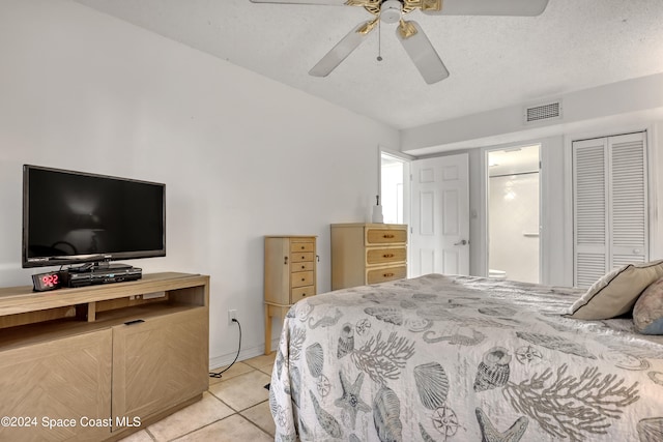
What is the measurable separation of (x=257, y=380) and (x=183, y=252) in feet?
3.53

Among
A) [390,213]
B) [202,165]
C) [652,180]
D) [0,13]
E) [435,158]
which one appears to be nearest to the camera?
[0,13]

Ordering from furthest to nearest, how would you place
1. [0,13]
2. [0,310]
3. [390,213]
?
[390,213] → [0,13] → [0,310]

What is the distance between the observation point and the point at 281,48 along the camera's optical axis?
2.67 metres

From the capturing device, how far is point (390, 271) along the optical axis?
12.4ft

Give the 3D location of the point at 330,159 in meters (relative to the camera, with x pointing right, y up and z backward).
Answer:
(-0.01, 0.67, -3.82)

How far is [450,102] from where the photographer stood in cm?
381

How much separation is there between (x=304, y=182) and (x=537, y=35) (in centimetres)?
222

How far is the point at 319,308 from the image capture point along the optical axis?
1634 mm

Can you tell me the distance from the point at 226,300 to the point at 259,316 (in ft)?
1.21

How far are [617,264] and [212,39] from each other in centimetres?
424

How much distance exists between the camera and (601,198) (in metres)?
3.60

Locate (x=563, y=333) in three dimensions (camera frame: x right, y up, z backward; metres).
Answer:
(0.78, -0.38, -1.18)

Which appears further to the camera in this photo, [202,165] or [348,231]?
[348,231]

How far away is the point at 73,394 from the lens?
158 cm

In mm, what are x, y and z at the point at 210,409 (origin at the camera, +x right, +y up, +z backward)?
(-726, -1133, -2094)

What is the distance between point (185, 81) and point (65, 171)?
3.91 ft

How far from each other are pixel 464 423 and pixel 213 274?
2.12 meters

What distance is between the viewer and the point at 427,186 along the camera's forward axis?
190 inches

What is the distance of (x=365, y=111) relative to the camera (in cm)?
410

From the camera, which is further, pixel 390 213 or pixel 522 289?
pixel 390 213

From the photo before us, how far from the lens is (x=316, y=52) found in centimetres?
273

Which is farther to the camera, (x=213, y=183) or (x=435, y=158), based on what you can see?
(x=435, y=158)
